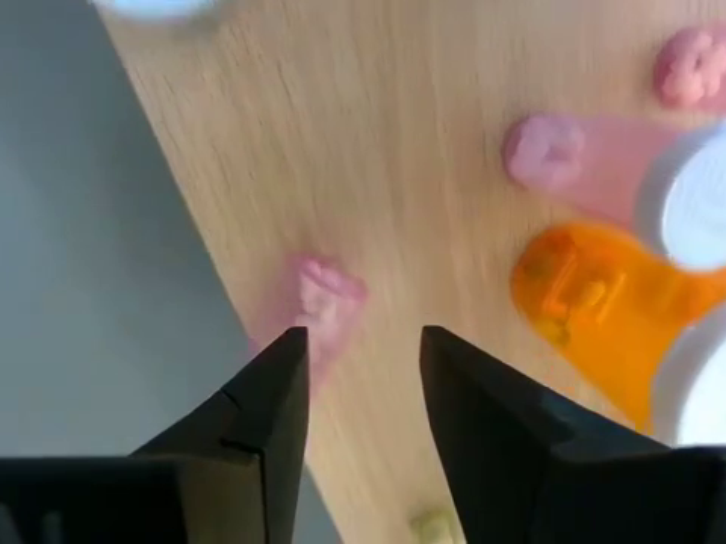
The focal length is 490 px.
**Along the optical axis, what's the offset from the spot at (406, 238) to the spot at (176, 266)? Roughly is fine. Tell me briefly.**
I'd say 3 cm.

**Say the depth of the spot at (598, 92). Roughly is fine. Tell me briefly.**
14 cm.

**Can you measure the spot at (176, 266) to the spot at (598, 92)? Roughly is fine. Tell me briefly.**
The distance is about 15 cm.

**What's the z-distance of the spot at (515, 148) from the camera? Roughly is fine. Tell me briefly.**
I'd say 14 cm.

**Is it the spot at (354, 454) or the spot at (159, 58) that's closer to the camera? Tell me briefly.**
Closer: the spot at (159, 58)

**Depth of the spot at (341, 123) from the viewer? Roughly is fine. Tell me briefly.**
The camera is 13 cm from the spot at (341, 123).

**In the actual world, the spot at (515, 148) is how far from the spot at (406, 238)? Roughly is fine. Tell me briefly.**
About 4 cm, straight-line.

